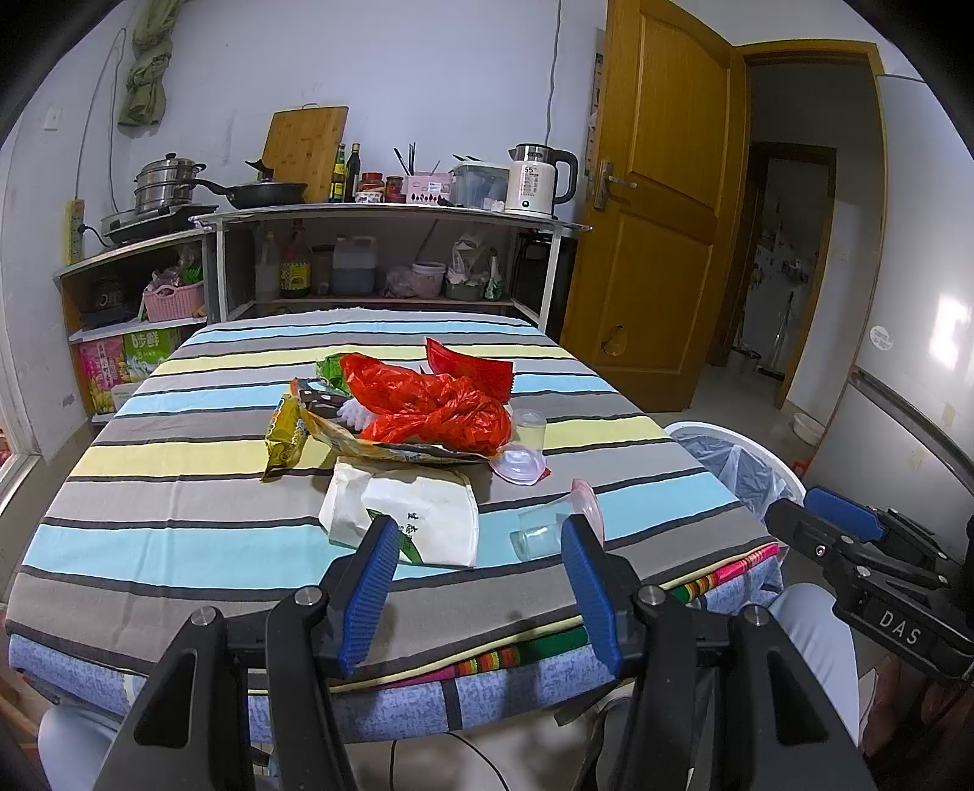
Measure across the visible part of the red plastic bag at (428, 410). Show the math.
Physical size ≈ 11.1 cm
Edge pixels: (352, 394), (510, 428)
Size in pixels = √((510 - 352)² + (428 - 394)²) = 162 px
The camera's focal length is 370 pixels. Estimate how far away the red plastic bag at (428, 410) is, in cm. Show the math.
Distance = focal length × physical size / size in pixels = 370 × 11.1 / 162 = 25.4 cm
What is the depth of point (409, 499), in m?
0.20
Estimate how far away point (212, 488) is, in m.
0.21
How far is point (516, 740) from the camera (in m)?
0.46
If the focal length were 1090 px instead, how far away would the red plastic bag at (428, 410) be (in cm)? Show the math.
Distance = focal length × physical size / size in pixels = 1090 × 11.1 / 162 = 74.7 cm
